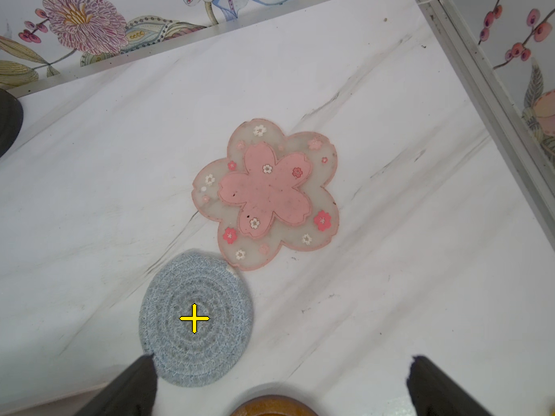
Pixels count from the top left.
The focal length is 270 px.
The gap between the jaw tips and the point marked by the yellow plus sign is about 17.2 centimeters.
